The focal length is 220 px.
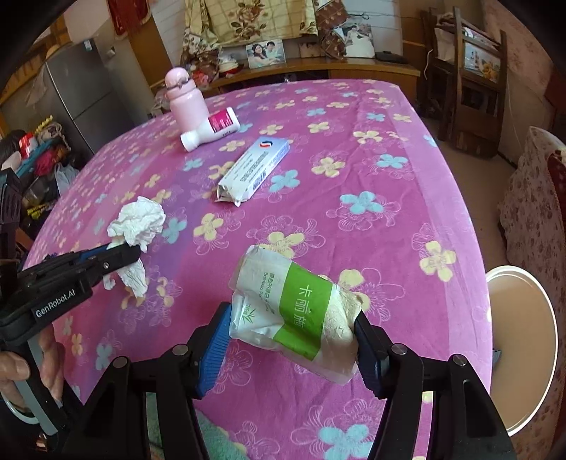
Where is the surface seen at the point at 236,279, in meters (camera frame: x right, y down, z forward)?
(-0.026, 0.015, 0.114)

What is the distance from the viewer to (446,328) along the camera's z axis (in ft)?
0.417

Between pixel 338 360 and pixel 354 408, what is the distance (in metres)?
0.064

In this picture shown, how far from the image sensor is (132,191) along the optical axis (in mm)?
336

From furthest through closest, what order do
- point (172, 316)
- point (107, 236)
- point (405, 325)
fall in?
point (107, 236), point (172, 316), point (405, 325)

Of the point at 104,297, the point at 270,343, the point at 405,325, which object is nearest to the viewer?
the point at 270,343

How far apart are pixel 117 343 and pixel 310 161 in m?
0.318

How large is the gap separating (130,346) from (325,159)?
0.316m

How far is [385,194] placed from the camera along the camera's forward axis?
0.209 m

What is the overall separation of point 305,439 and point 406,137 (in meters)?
0.386

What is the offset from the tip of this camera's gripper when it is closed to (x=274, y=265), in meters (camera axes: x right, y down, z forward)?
(-0.007, -0.030, -0.021)

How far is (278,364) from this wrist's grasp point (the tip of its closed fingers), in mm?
47

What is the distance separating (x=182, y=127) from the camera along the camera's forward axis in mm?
344

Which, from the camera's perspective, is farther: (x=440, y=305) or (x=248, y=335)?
(x=440, y=305)

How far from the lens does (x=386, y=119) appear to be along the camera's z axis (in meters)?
0.305

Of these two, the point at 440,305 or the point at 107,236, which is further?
the point at 107,236

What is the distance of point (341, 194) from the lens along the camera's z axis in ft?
0.720

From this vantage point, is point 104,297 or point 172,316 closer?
point 172,316

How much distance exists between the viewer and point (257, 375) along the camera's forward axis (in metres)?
0.140

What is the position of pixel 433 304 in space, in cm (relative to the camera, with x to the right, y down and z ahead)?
(11.7, 4.2, 14.0)

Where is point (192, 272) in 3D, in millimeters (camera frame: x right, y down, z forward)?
(-91, 21, 201)

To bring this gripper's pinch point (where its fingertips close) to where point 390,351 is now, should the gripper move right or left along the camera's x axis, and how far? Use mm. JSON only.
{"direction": "right", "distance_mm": 40}

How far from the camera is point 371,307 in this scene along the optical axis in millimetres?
152

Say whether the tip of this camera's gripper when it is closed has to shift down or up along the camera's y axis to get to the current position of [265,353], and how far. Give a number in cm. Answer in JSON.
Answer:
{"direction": "down", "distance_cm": 3.9}

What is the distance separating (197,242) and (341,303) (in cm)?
17.6

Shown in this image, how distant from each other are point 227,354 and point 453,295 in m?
0.190

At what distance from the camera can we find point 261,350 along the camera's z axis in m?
0.150
